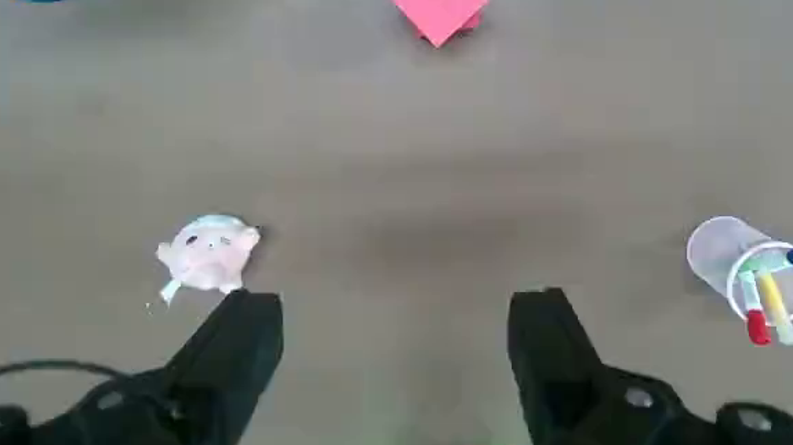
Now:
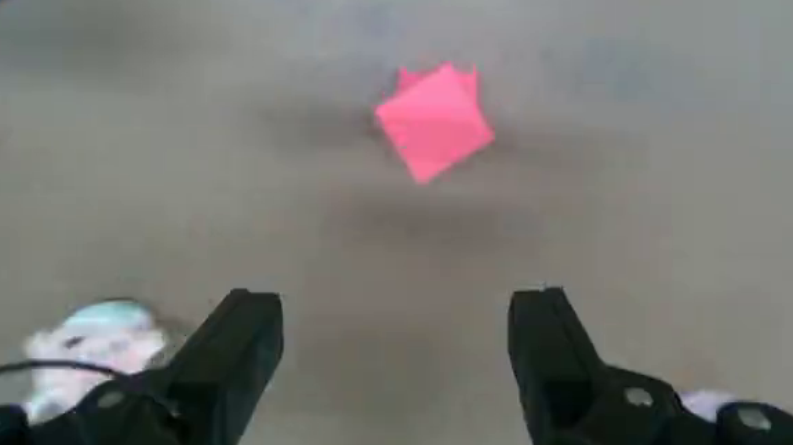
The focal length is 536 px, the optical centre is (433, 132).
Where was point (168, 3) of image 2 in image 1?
out of view
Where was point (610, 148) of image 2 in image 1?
[595, 16]
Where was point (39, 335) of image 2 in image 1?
[163, 245]
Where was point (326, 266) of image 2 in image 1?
[378, 160]
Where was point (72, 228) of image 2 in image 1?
[171, 164]
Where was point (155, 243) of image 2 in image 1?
[238, 165]
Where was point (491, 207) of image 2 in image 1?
[505, 85]
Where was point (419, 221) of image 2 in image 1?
[448, 107]
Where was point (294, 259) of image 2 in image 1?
[351, 159]
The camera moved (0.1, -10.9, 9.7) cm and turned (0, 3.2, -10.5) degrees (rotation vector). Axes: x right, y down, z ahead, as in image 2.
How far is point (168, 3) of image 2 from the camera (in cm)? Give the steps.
Match in image 1: out of view, so can't triangulate
Estimated depth ≈ 45.6 cm
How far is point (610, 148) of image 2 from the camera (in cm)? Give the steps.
Match in image 1: (595, 16)
Lens distortion: small
With the camera's turn undone = (595, 16) rotated by (0, -3.2, 10.5) degrees = (581, 46)
Disparity in y = 46 − 148 = -102 px
Pixels from centre = 46 − 132 = -86 px
Depth = (focal length × move down − pixels from centre × move ahead) ÷ disparity = (536 × (-10.9) − (-86) × 9.7) ÷ (-102) = (-5842.4 − (-834.2)) ÷ (-102) = -5008.2 ÷ (-102) = 49.1 cm
